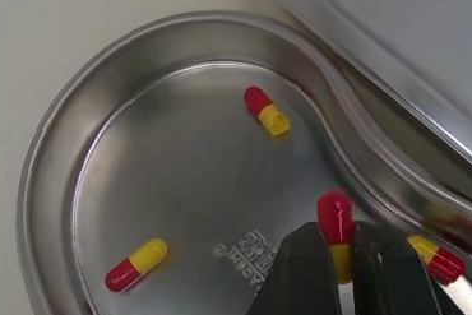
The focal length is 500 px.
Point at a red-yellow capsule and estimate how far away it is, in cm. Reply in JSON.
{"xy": [128, 273], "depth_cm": 16.1}
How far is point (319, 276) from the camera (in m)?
0.076
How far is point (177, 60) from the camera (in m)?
0.182
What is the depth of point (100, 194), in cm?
17.1
